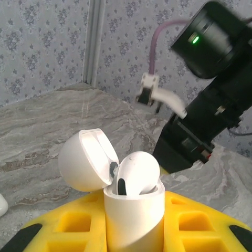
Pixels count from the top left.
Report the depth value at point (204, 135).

251 mm

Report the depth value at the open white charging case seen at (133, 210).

60 mm

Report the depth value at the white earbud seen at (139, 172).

71 mm

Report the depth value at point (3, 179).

377 mm

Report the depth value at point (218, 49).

208 mm

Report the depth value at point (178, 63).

696 mm

